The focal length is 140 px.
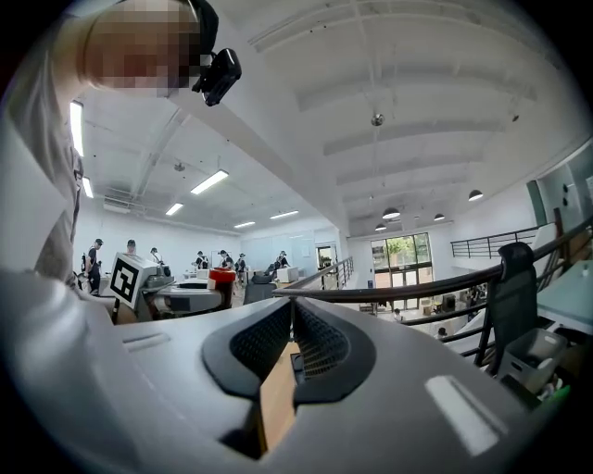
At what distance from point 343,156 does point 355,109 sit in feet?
4.663

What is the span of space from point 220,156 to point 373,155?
403.1 centimetres

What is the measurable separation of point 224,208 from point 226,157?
365.3 cm

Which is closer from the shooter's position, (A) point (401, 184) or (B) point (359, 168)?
(B) point (359, 168)

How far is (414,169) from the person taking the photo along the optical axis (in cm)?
353.6

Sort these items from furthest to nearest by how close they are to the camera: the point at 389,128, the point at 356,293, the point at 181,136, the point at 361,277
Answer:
the point at 361,277
the point at 389,128
the point at 181,136
the point at 356,293

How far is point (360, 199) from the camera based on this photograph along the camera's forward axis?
5.378 m

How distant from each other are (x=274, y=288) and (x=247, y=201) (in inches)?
189.56

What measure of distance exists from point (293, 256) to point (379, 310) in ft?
16.306

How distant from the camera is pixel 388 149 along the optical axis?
3010 millimetres

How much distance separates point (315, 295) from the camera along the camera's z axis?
924 millimetres

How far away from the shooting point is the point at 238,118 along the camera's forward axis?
0.769 m

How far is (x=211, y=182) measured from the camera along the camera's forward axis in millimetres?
2567

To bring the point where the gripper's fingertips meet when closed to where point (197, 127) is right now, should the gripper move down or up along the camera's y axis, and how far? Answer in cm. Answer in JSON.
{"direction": "up", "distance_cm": 210.5}

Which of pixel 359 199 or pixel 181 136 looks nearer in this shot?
pixel 181 136

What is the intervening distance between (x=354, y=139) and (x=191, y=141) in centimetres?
369.8

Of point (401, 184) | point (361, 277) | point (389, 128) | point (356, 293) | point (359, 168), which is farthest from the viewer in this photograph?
point (361, 277)

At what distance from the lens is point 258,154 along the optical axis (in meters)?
1.152

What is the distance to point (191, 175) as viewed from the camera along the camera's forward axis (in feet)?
11.264

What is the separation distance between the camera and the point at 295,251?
632.3cm

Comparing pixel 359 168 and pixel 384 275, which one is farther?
pixel 384 275

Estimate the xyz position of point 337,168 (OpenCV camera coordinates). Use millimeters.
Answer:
(1276, -1962, 3914)

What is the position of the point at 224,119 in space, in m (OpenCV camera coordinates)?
(-0.489, -0.781, 0.748)

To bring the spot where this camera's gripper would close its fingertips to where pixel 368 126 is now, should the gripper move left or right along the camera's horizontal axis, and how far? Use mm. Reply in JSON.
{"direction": "right", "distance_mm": 1604}

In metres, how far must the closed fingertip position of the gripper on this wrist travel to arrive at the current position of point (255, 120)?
1.297

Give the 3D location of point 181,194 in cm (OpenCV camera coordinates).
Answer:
(-430.3, -143.0, 431.4)

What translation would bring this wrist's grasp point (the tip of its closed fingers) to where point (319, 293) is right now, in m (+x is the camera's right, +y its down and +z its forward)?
(0.172, 0.369, 0.819)
